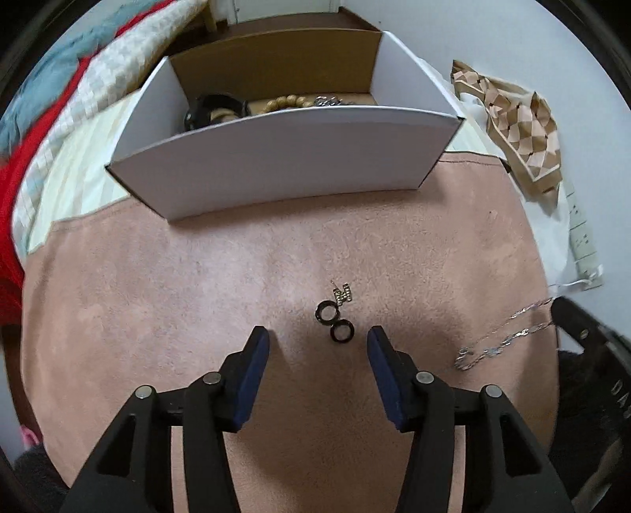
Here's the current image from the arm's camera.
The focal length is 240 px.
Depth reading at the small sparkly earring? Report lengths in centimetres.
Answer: It's 13.7 cm away.
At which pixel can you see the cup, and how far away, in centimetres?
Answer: The camera can't see the cup from here.
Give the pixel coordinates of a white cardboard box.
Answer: x=284, y=154
